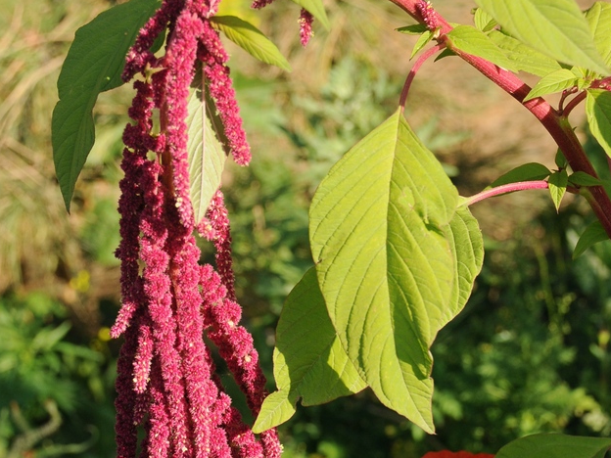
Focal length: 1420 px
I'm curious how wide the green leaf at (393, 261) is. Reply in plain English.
Probably around 6.5 centimeters.
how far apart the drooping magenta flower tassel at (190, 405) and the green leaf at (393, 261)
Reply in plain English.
That's roughly 10.6 centimeters.
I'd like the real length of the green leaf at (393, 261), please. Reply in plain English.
I'd put the green leaf at (393, 261) at 11.8 centimeters.
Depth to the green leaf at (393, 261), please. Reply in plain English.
Roughly 56.9 centimeters.
